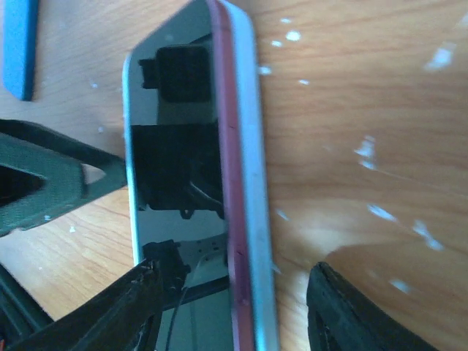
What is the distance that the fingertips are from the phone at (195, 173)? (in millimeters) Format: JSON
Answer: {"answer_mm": 39}
